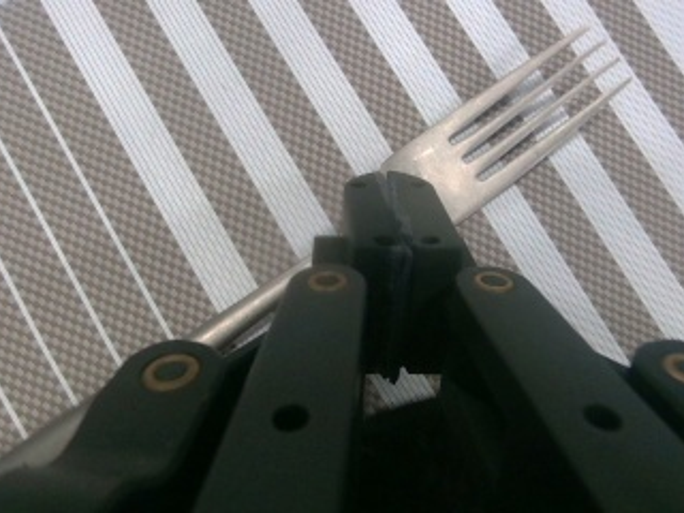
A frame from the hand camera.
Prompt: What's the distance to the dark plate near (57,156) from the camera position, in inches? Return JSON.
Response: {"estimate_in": null}

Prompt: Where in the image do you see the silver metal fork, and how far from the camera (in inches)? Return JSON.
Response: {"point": [496, 137], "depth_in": 4.6}

